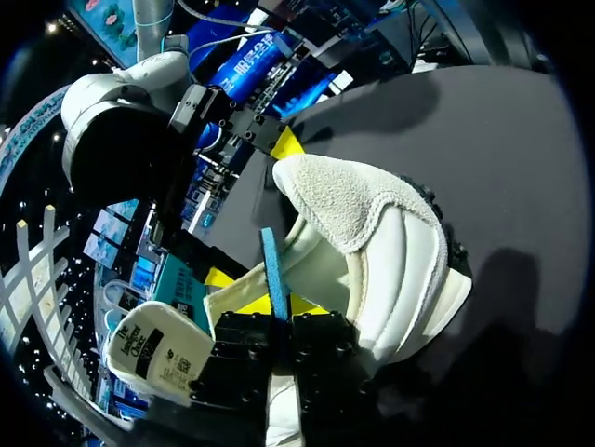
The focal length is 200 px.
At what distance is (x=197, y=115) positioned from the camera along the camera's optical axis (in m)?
0.102

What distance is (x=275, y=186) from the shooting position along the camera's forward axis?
42.0 centimetres

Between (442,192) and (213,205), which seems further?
(213,205)

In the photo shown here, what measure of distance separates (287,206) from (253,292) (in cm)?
23.5

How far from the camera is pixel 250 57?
1.677 m

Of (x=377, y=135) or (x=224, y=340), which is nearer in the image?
(x=224, y=340)

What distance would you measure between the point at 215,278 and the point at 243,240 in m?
0.308

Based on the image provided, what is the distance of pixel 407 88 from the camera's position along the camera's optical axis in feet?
0.659

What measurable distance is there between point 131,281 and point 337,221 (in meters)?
6.150

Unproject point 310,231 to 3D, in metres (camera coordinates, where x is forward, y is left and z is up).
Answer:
(0.117, -0.011, -0.005)

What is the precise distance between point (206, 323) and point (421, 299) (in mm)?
443

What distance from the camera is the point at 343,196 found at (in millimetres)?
70

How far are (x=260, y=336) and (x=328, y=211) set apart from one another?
0.175 feet

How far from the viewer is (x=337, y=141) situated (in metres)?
0.299

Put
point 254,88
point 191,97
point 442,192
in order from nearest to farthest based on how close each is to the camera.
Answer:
point 191,97 < point 442,192 < point 254,88

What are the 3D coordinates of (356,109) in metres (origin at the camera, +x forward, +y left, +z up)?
(0.292, -0.116, 0.199)

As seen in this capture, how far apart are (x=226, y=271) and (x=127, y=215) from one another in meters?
6.731

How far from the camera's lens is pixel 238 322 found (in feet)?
0.235

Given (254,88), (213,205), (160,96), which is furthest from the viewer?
(213,205)

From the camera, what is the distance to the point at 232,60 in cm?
165.4

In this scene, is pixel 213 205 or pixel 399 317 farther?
pixel 213 205

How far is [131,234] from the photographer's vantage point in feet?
15.241

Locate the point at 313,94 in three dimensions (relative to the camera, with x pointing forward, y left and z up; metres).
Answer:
(2.088, -0.287, 1.609)
